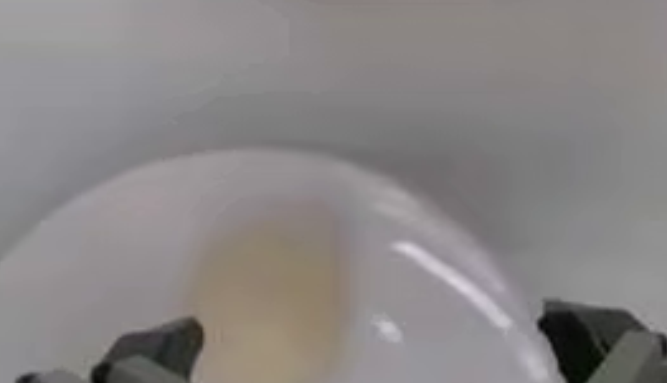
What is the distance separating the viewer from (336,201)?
0.42 metres

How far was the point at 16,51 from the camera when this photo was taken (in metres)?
0.40

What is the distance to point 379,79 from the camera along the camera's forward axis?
0.44 meters

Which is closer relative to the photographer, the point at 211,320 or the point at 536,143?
the point at 211,320

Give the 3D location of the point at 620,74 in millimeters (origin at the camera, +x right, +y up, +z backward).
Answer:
(164, 67, -476)

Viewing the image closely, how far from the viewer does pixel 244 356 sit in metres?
0.42

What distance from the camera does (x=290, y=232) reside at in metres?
0.42

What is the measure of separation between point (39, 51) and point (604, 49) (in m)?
0.31

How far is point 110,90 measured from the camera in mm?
410

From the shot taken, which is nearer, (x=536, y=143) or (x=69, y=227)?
(x=69, y=227)

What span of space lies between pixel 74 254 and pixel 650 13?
345 millimetres

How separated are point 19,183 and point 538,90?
27.8 cm

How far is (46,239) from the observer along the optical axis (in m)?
0.39

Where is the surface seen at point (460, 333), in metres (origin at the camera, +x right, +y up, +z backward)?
(0.066, -0.073, -0.440)

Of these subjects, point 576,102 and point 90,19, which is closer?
point 90,19

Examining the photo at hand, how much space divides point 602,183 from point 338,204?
15.6cm

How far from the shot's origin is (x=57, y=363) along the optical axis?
396mm

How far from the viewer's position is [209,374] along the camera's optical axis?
1.359 ft

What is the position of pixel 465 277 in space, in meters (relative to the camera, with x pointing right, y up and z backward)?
(0.069, -0.044, -0.439)

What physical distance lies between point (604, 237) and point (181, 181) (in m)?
0.24

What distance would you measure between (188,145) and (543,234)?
0.650 ft
